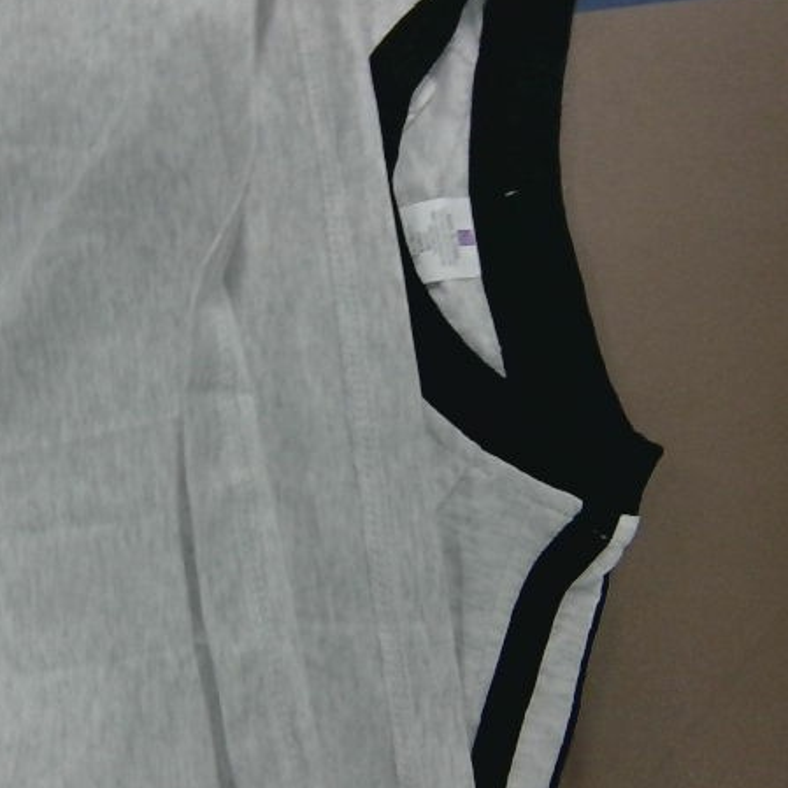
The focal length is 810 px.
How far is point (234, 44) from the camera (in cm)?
25.9
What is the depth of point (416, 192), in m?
0.253
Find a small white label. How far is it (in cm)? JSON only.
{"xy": [439, 223], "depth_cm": 25.1}
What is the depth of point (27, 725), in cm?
23.3
